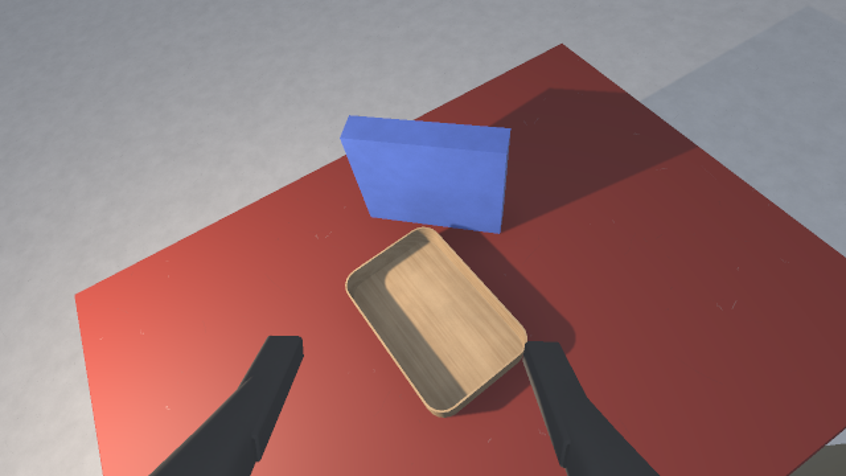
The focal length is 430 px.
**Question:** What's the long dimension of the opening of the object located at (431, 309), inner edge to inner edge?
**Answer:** 185 mm

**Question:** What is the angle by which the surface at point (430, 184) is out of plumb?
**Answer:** 0 deg

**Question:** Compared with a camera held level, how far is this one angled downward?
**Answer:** 59 deg

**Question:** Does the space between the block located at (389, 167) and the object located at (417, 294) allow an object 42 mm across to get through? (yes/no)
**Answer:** no

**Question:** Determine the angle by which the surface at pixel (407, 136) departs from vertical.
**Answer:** 89 deg

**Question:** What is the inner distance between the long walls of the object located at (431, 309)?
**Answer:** 123 mm

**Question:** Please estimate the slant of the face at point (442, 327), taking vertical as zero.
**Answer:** 90 deg

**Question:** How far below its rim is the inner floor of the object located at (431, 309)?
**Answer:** 33 mm

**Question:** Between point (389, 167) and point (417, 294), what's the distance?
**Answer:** 153 mm

